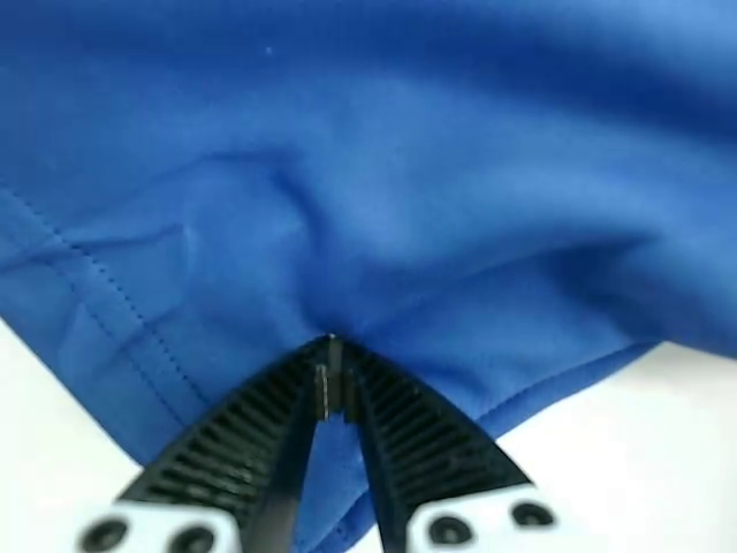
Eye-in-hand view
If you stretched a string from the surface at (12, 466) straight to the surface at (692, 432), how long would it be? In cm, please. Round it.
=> The surface at (692, 432) lies at a distance from the surface at (12, 466) of about 17cm.
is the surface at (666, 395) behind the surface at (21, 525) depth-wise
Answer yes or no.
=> no
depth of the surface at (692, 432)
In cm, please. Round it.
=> Seen from the camera, the surface at (692, 432) lies at a depth of 13cm.
